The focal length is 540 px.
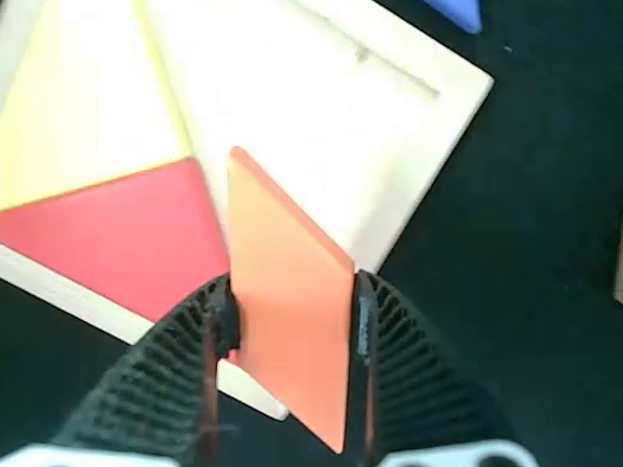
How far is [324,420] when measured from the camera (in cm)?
13.7

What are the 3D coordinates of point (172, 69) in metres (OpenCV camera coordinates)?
(-0.038, -0.045, 0.149)

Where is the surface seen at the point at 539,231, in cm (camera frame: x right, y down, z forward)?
(6.8, -0.1, 16.1)

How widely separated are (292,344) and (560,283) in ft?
0.291

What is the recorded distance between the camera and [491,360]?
0.559 feet

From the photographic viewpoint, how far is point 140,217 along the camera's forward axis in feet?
0.507

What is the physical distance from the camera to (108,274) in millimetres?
159

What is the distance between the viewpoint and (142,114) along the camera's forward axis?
15.0 centimetres

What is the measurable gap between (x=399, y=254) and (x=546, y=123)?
56 mm

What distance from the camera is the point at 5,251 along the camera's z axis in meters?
0.158

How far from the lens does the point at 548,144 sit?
15.5 cm

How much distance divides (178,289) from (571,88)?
0.416ft

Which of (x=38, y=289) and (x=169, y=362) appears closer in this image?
(x=169, y=362)

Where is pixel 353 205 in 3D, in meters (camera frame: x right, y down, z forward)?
(0.012, -0.008, 0.157)

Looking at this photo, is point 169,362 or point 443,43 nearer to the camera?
point 169,362

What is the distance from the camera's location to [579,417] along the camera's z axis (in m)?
0.175

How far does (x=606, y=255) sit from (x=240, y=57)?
0.123 metres

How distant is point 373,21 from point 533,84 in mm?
49

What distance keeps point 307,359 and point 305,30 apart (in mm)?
88

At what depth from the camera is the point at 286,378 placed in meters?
0.135
